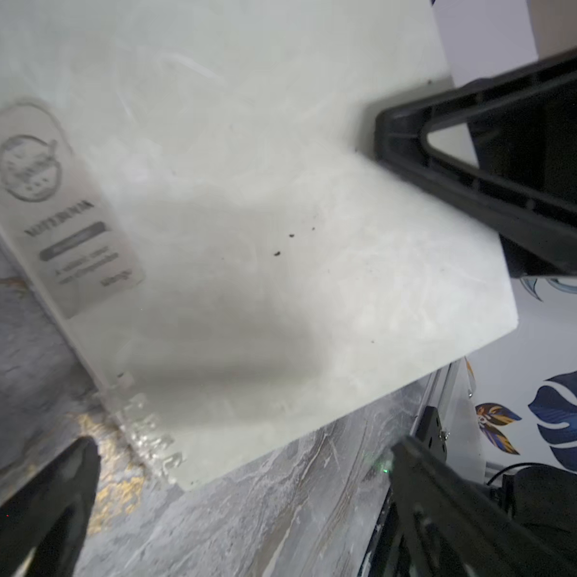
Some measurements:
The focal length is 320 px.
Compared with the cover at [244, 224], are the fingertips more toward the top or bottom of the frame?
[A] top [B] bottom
[B] bottom

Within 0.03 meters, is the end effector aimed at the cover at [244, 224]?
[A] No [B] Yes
[A] No

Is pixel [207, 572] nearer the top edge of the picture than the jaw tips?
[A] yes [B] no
[B] no

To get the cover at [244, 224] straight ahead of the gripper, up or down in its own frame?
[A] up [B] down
[A] up

